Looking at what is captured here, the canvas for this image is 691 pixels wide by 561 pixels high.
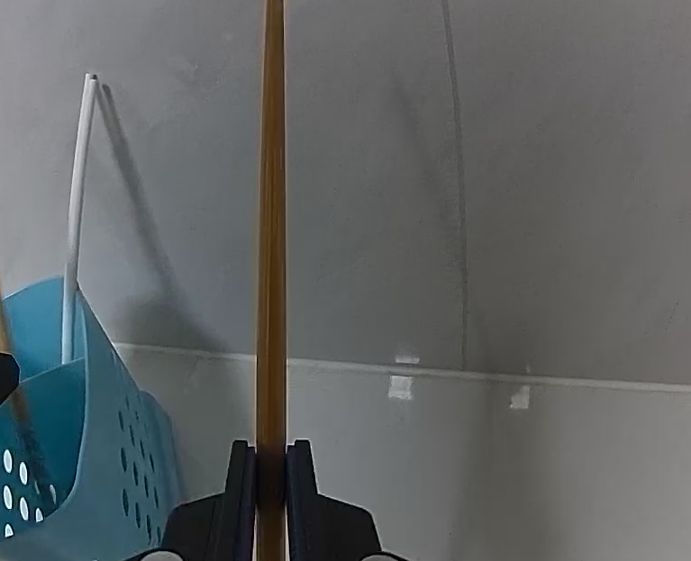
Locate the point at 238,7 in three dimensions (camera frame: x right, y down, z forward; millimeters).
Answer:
(-42, -117, 214)

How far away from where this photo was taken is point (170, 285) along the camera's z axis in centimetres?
35.7

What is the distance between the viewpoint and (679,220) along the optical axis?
0.237 metres

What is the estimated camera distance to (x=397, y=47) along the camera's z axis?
0.707 feet

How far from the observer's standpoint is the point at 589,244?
262 mm

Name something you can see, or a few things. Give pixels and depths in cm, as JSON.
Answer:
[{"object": "countertop", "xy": [666, 502], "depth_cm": 26.7}]

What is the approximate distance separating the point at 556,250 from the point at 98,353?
0.240 meters

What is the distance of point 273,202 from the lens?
13.1cm

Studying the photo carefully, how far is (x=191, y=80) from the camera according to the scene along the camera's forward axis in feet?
0.800

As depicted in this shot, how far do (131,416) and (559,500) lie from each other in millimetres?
250

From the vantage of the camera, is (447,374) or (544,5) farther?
(447,374)

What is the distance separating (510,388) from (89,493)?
258mm

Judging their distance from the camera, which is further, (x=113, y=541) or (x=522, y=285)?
(x=522, y=285)

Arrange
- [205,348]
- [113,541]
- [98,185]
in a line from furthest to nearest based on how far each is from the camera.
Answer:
[205,348] → [98,185] → [113,541]

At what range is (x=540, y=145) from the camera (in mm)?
232

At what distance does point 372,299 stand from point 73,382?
0.174 meters

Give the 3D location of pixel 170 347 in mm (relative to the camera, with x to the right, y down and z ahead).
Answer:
(-135, 51, 413)

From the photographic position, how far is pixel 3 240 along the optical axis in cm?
36.2
